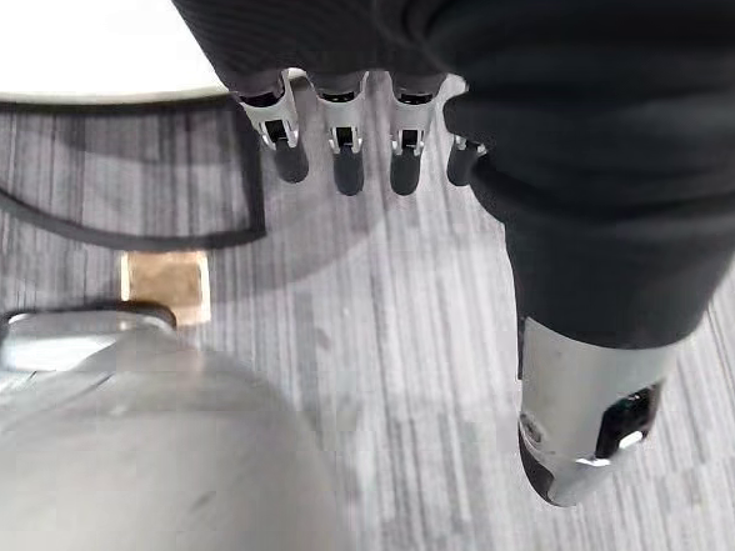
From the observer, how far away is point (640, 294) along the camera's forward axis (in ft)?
0.209

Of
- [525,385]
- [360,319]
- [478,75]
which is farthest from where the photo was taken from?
[360,319]

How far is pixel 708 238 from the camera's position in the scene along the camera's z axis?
5.5 centimetres

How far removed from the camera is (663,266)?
0.193 feet

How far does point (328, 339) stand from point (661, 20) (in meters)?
0.590

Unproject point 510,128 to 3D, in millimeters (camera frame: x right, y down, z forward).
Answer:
(23, -24, 61)

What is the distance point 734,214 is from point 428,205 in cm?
62.8

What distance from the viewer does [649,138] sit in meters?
0.048

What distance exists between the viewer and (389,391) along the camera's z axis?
60.6 centimetres

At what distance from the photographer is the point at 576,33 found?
4.6 cm

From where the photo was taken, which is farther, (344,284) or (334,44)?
(344,284)

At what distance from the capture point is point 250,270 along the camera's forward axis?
0.611 metres

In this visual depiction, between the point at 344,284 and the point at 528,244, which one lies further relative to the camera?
the point at 344,284

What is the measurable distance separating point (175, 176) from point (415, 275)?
0.419 metres

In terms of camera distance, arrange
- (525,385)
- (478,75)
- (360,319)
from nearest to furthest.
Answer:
(478,75) < (525,385) < (360,319)

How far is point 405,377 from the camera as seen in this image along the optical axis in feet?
2.013

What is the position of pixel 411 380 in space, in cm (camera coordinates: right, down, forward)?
(7.4, 17.2, 61.3)

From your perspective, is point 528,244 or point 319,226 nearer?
point 528,244

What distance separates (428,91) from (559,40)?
0.299ft

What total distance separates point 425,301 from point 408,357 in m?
0.100

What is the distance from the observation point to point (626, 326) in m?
0.068

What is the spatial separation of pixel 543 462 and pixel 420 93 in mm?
124

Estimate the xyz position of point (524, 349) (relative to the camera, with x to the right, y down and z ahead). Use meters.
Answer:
(0.037, 0.018, 0.088)
